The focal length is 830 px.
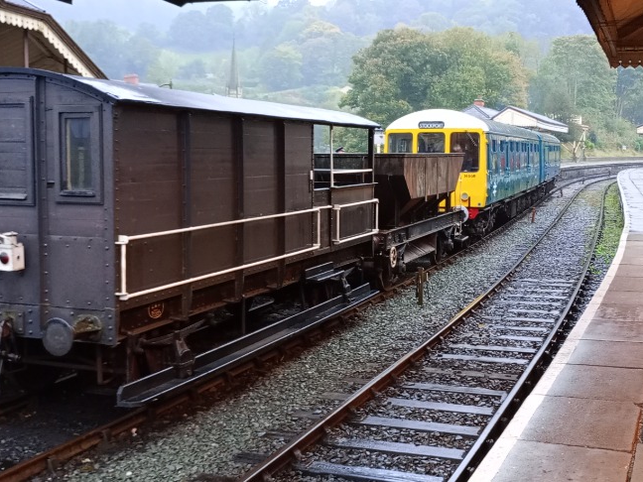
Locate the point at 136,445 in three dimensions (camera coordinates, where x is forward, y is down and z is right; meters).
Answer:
(6.62, 1.63, -1.48)

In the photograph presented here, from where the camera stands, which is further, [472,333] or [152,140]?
[472,333]

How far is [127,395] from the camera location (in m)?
6.53

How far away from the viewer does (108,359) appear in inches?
281

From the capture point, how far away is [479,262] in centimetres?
1608

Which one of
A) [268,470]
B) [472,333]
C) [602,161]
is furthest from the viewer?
[602,161]

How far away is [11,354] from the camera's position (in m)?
6.93

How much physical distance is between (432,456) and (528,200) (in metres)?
22.5

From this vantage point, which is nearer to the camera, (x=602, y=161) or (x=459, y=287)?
(x=459, y=287)

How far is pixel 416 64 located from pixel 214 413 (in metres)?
45.4

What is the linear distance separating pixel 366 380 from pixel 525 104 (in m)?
67.6

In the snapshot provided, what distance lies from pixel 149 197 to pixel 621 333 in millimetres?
4955

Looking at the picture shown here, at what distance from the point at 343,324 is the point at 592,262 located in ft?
22.2

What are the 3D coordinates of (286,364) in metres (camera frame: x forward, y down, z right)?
(8.87, 1.32, -0.38)

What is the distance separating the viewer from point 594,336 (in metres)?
8.41

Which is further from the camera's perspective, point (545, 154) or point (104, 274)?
point (545, 154)

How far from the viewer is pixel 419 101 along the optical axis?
51901 mm

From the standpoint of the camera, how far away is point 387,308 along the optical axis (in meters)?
11.8

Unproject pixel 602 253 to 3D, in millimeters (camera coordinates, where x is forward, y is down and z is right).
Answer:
(16591, 249, 5647)

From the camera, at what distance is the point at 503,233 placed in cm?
2113

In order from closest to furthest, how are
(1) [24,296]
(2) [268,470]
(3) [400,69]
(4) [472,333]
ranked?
(2) [268,470] → (1) [24,296] → (4) [472,333] → (3) [400,69]

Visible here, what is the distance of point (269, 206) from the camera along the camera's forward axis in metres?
8.85

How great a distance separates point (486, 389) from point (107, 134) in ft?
13.9
